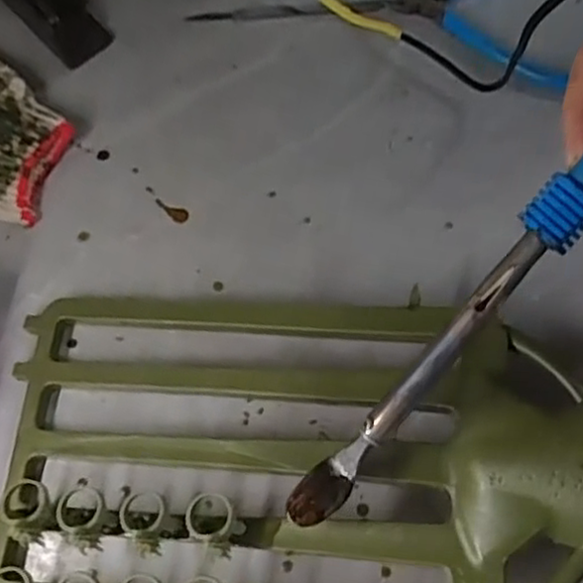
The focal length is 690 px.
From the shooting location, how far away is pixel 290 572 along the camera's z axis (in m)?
0.372

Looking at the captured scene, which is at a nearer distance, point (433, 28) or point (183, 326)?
point (183, 326)

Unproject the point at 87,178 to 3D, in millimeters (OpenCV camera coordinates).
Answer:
(-135, -73, 500)

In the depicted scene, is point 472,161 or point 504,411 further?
point 472,161

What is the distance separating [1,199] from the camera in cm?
48.8

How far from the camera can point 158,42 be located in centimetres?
54.2

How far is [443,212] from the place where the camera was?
17.71 inches

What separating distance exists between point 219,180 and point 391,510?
0.806 ft

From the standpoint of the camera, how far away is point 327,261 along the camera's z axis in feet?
1.459

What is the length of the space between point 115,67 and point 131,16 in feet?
0.147

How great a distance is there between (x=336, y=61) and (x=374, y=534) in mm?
330

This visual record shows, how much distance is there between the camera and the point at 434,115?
1.587ft

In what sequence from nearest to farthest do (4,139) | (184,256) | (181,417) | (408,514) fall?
1. (408,514)
2. (181,417)
3. (184,256)
4. (4,139)

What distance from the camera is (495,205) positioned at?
1.472 feet

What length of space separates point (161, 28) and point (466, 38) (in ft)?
0.727

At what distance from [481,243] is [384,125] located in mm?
112

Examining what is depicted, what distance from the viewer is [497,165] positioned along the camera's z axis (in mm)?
464

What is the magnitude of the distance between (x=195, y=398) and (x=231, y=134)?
0.189 meters

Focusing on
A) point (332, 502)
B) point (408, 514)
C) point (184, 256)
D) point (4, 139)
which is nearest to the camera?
point (332, 502)

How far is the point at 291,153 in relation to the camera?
484 mm

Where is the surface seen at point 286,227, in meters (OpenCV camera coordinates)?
(-0.002, -0.040, 0.463)

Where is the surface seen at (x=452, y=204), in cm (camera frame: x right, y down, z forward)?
(10.6, -5.5, 45.2)

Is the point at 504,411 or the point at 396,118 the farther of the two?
the point at 396,118
